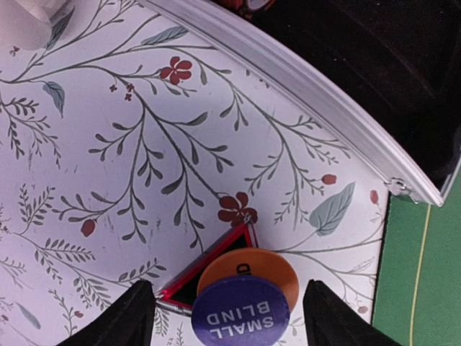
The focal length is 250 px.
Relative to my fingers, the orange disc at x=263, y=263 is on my right.
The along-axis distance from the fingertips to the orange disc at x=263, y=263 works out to 0.013m.
